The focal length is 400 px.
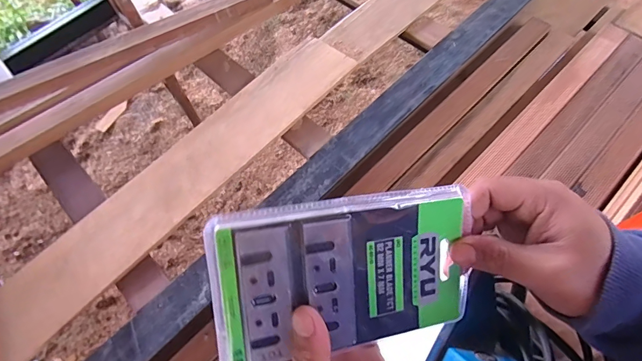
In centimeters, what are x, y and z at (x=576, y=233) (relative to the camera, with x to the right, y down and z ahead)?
(15.0, 3.1, 22.3)

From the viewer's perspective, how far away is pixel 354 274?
24.2 cm

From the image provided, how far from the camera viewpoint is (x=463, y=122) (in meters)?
1.055

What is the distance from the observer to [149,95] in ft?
8.105

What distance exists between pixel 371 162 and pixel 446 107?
0.899 ft

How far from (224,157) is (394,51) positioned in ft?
5.343

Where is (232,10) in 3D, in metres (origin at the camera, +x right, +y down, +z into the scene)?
(-0.265, -0.515, 1.190)

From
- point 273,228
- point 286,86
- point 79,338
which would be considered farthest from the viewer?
point 79,338

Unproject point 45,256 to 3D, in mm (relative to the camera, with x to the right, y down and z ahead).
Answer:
(-617, 169, 958)

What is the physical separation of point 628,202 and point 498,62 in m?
0.527

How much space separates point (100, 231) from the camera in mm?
967

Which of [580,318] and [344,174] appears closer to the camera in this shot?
[580,318]

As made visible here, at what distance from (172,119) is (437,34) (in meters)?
1.711

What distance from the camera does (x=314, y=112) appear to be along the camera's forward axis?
217.2 cm

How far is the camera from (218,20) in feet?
3.924

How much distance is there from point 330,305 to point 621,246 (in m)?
0.175

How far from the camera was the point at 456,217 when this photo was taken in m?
0.247

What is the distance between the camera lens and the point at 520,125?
1.010 meters

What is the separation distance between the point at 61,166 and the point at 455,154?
41.09 inches

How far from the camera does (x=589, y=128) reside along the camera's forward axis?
3.171 ft

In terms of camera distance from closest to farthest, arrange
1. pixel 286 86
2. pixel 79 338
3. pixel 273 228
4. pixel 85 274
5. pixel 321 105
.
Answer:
1. pixel 273 228
2. pixel 85 274
3. pixel 286 86
4. pixel 79 338
5. pixel 321 105

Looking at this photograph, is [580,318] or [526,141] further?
[526,141]

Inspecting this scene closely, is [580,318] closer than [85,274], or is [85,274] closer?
[580,318]
